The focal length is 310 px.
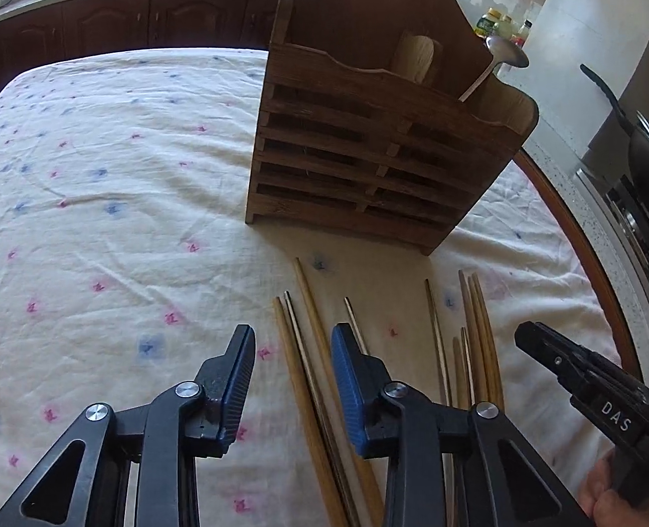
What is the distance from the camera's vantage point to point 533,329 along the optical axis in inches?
6.25

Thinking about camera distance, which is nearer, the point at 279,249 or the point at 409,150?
the point at 409,150

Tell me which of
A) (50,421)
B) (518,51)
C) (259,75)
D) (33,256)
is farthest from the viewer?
(259,75)

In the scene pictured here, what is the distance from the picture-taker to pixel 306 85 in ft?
0.40

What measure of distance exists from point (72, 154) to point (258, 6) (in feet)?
3.42

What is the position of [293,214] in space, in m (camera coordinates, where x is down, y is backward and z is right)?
(-0.030, -0.190, -0.019)

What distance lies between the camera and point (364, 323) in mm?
178

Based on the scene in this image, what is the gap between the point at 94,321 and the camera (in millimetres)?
125

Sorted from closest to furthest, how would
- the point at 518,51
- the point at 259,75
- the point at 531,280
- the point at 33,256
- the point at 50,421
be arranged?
the point at 50,421 → the point at 33,256 → the point at 518,51 → the point at 531,280 → the point at 259,75

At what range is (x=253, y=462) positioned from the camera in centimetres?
11.8

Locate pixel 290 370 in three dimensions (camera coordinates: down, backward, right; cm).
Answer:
(5.4, -14.9, -1.6)

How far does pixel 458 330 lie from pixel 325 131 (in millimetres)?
154

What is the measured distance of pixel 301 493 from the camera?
0.379 ft

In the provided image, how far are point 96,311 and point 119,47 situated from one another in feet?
3.90

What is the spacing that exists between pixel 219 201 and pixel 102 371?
0.13m

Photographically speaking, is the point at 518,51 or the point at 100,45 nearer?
the point at 518,51

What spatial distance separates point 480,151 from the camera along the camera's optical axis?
5.89 inches

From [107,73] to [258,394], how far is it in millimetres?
384

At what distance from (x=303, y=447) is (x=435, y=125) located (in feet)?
0.55

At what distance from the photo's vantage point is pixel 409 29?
0.14m

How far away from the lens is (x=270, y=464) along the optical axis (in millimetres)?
119

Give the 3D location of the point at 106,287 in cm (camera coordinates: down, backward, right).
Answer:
(1.4, -13.7, -11.7)

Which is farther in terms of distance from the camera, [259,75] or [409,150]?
[259,75]
